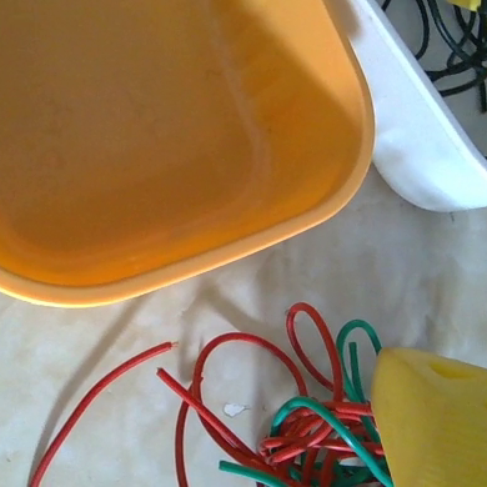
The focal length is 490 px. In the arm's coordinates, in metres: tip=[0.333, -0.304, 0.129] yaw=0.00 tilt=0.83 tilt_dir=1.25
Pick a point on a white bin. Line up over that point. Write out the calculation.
White bin: pixel (418, 156)
Spot straight below the gripper: (84, 362)
Offset right in the image: about 0.140 m
Offset up in the image: about 0.089 m
Image right, in the arm's axes = (cos(yaw), sin(yaw)) = (cos(0.00), sin(0.00)) = (1.000, 0.000)
Image up, in the arm's axes = (-sin(yaw), cos(yaw)) = (0.000, 1.000)
Move = offset right * image right + offset up * image up = 0.140 * (1.000, 0.000) + 0.089 * (0.000, 1.000) = (0.140, 0.089) m
New position = tip + move = (0.333, -0.304) + (0.140, 0.089) = (0.473, -0.215) m
Distance to move = sqrt(0.140^2 + 0.089^2) = 0.166 m
Already lined up (within 0.02 m)? 0.166 >= 0.02, so no
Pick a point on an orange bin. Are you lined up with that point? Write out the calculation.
Orange bin: pixel (94, 75)
Spot straight below the gripper: (84, 362)
Offset right in the image: about -0.005 m (measured parallel to the ground, though from here the point appears right of the landing spot)
Offset up in the image: about 0.124 m
Image right, in the arm's axes = (cos(yaw), sin(yaw)) = (cos(0.00), sin(0.00)) = (1.000, 0.000)
Image up, in the arm's axes = (-sin(yaw), cos(yaw)) = (0.000, 1.000)
Move = offset right * image right + offset up * image up = -0.005 * (1.000, 0.000) + 0.124 * (0.000, 1.000) = (-0.005, 0.124) m
New position = tip + move = (0.333, -0.304) + (-0.005, 0.124) = (0.328, -0.180) m
Distance to move = sqrt((-0.005)^2 + 0.124^2) = 0.124 m
Lined up (within 0.02 m)? 0.124 >= 0.02, so no
